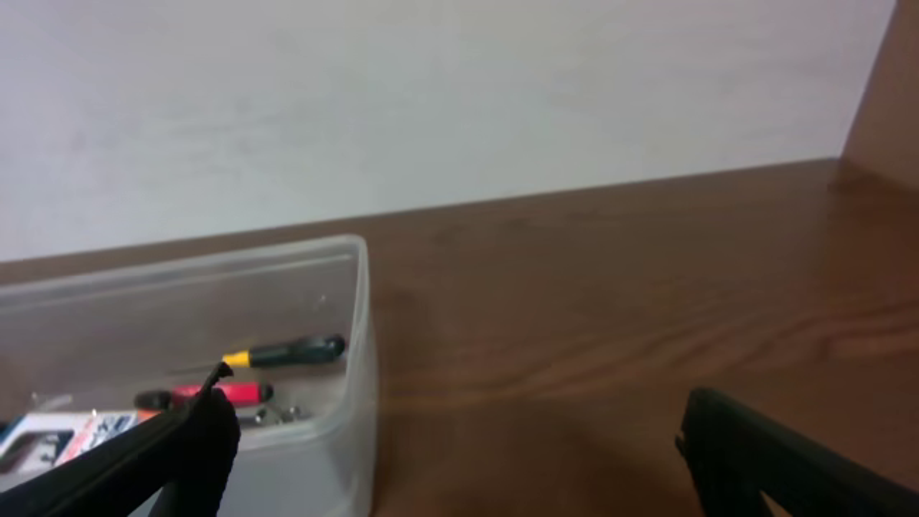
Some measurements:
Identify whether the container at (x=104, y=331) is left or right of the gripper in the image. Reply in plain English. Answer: Hmm, left.
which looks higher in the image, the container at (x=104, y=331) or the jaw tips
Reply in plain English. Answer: In the image, the container at (x=104, y=331) appears higher than the jaw tips.
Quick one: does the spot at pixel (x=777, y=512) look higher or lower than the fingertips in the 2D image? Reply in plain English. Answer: In the 2D image, the spot at pixel (x=777, y=512) appears lower than the fingertips.
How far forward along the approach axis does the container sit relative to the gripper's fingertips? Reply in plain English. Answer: 0.227 m forward.
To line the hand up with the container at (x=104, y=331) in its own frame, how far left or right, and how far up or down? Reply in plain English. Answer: Move 0.273 m left and 0.129 m down.
